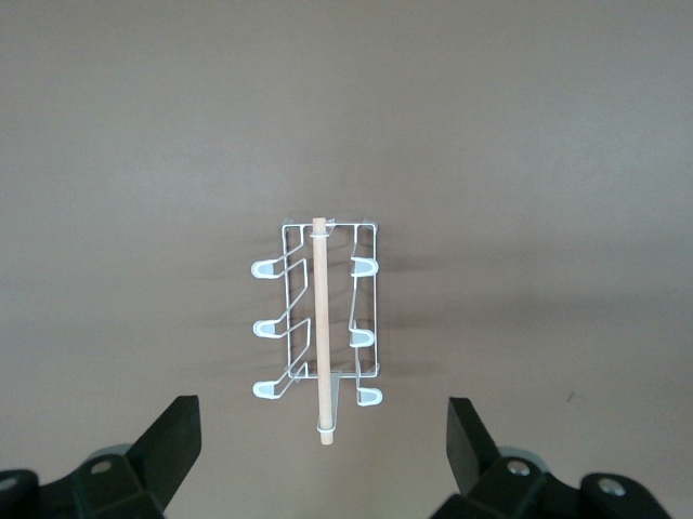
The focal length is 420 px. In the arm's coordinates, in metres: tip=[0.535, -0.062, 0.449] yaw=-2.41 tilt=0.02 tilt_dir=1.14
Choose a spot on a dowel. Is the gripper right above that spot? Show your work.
Dowel: pixel (318, 222)
Spot straight below the gripper: (349, 277)
Gap right in the picture ≈ -0.026 m
Gap up in the picture ≈ 0.079 m
Picture right, in the arm's axes = (cos(yaw), sin(yaw)) = (cos(-2.41), sin(-2.41)) = (-0.744, -0.668)
Picture up, in the arm's axes = (-sin(yaw), cos(yaw)) = (0.668, -0.744)
Move = gap right × picture right + gap up × picture up = -0.026 × (-0.744, -0.668) + 0.079 × (0.668, -0.744) = (0.072, -0.041) m
New position = tip + move = (0.535, -0.062) + (0.072, -0.041) = (0.607, -0.103) m
Distance to move = √(0.072² + (-0.041)²) = 0.083 m
Lined up (within 0.02 m)? 0.083 ≥ 0.02, so no
